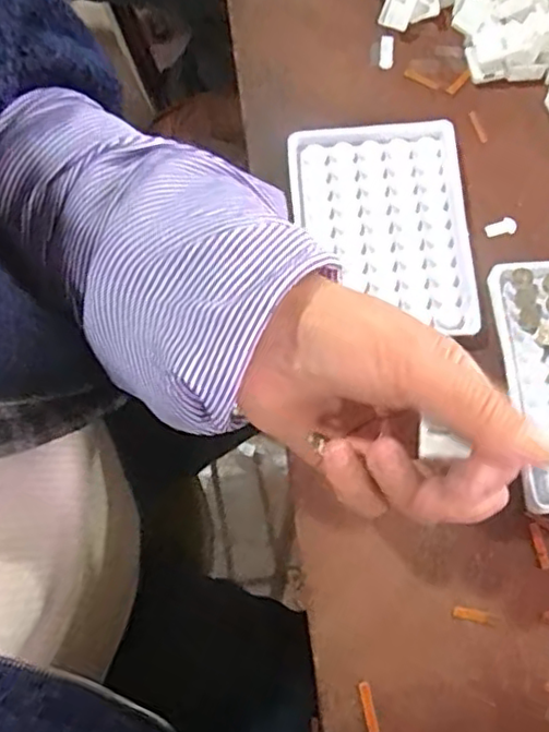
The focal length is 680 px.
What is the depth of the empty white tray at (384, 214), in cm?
37.8
